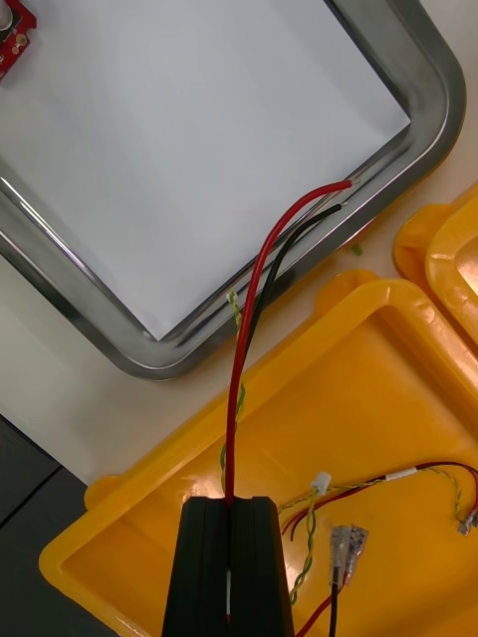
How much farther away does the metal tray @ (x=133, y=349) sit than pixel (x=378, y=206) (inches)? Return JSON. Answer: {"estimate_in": 1.4}
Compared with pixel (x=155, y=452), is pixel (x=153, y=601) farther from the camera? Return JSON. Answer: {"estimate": true}
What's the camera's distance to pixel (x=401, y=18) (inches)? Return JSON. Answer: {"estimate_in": 7.6}
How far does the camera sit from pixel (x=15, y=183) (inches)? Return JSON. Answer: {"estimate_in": 9.9}
